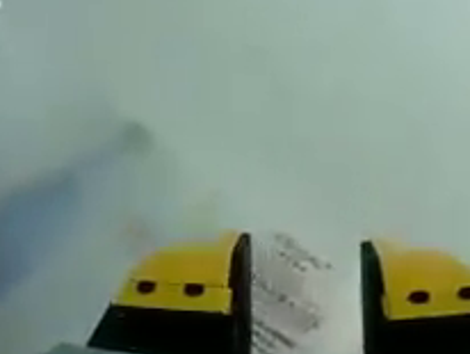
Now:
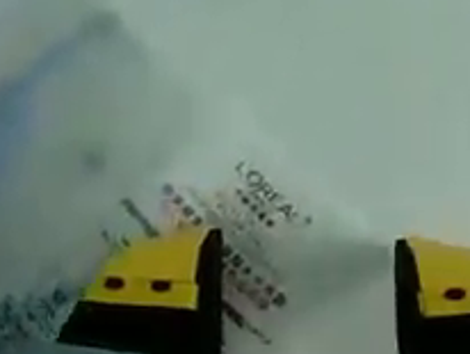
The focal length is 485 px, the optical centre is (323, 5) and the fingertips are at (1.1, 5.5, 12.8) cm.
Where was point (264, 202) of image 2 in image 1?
[295, 255]
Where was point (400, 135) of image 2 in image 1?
[380, 206]
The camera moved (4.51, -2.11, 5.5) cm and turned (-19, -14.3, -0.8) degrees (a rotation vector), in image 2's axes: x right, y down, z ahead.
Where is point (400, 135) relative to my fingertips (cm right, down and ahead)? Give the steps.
Same point in image 1: (380, 206)
Lens distortion: too large to triangulate
Depth by eye ≈ 14.1 cm
Right of the camera = (x - centre x) · depth / focal length = (400 - 323) · 14.1 / 485 = 2.2 cm
Down from the camera = (y - centre y) · depth / focal length = (135 - 5) · 14.1 / 485 = 3.8 cm
Offset = (right, down, depth) - fingertips = (2.2, 3.8, 14.1) - (1.1, 5.5, 12.8) = (1.1, -1.7, 1.3) cm
Is that point where the fingertips would close? maybe
